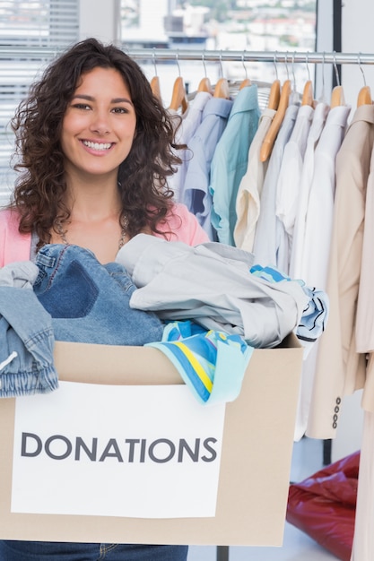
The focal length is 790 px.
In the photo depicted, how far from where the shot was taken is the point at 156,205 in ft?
5.26

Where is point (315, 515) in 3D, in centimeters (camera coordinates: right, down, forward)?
(43, 78, 263)

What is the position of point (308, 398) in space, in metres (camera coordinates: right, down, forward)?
(0.31, 0.30, 2.02)

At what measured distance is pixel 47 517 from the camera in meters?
0.94

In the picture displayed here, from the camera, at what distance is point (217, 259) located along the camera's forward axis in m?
1.04

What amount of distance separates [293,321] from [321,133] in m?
1.22

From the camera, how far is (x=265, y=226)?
6.73 ft

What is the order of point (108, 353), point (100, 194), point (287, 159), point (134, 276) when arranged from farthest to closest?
point (287, 159)
point (100, 194)
point (134, 276)
point (108, 353)

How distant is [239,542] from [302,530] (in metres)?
1.81

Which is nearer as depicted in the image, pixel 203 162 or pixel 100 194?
pixel 100 194

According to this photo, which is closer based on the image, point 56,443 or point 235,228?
point 56,443

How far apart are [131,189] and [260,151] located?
59 cm

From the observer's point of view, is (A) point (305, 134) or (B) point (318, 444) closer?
(A) point (305, 134)

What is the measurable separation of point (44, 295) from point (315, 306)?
365 millimetres

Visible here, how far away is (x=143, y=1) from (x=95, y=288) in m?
4.22

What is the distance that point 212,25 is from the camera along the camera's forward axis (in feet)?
16.4

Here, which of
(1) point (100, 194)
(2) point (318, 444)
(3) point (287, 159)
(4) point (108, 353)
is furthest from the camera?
(2) point (318, 444)

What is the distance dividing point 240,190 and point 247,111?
27cm

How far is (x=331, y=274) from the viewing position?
6.35 ft

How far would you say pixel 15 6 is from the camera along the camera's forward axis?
303 cm

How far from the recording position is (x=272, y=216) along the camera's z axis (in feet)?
6.74

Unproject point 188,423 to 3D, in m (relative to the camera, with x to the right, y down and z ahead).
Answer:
(0.00, 0.17, 0.92)

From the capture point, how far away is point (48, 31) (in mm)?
3051
